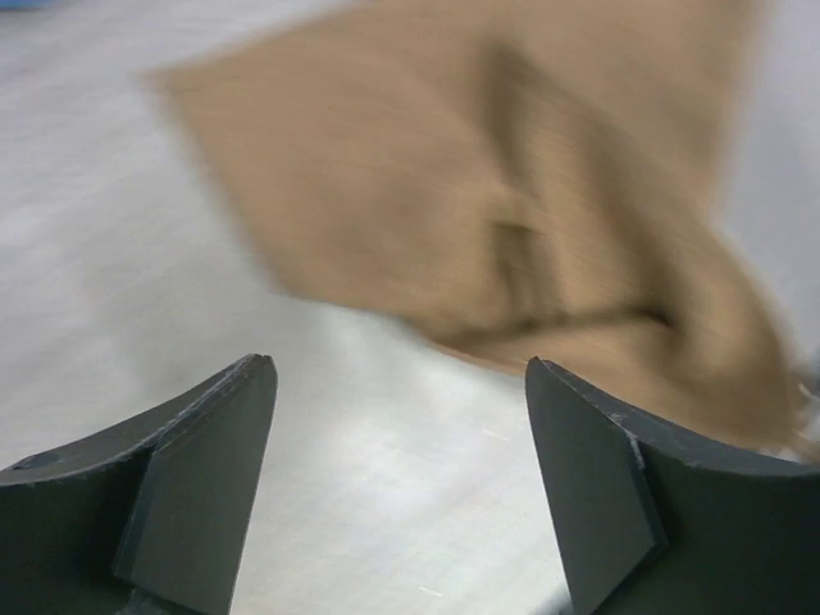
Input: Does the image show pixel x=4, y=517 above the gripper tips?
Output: no
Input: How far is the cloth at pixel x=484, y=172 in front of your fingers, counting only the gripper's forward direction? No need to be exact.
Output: 5in
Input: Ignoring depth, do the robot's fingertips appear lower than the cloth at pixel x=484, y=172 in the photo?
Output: yes
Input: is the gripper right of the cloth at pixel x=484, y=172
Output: no
